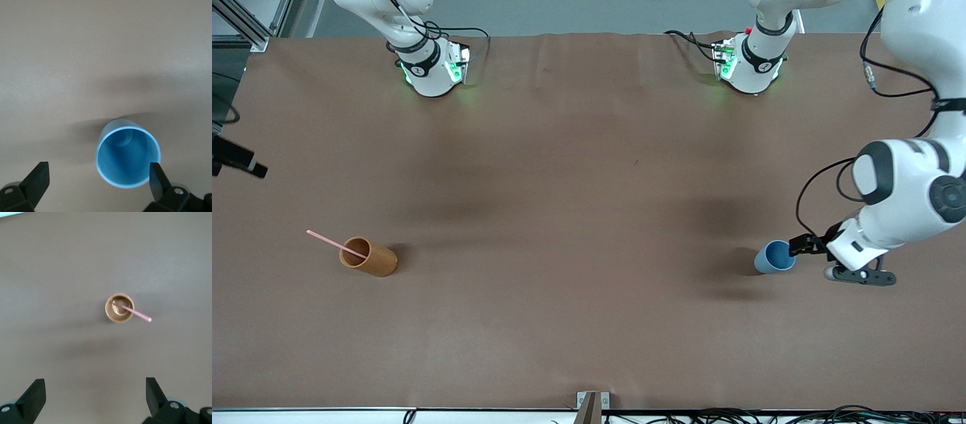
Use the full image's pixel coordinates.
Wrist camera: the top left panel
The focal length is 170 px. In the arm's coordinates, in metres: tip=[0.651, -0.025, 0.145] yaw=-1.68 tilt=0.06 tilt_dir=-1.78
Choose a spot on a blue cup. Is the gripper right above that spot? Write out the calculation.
Blue cup: pixel (128, 156)
Where the gripper would land: (99, 160)
Error right in the picture ≈ 0.044 m
Error up in the picture ≈ -0.022 m, after correcting for the viewing angle (in raw pixels, the point is above the landing spot)
Picture right, in the arm's axes = (cos(yaw), sin(yaw)) = (cos(-1.68), sin(-1.68)) = (-0.109, -0.994)
Picture up, in the arm's axes = (-sin(yaw), cos(yaw)) = (0.994, -0.109)
Move = error right × picture right + error up × picture up = 0.044 × (-0.109, -0.994) + (-0.022) × (0.994, -0.109) = (-0.027, -0.041) m
New position = tip + move = (0.651, -0.025) + (-0.027, -0.041) = (0.624, -0.066) m
Length of the move = √((-0.027)² + (-0.041)²) = 0.049 m
Lined up (within 0.02 m)? 0.049 ≥ 0.02, so no
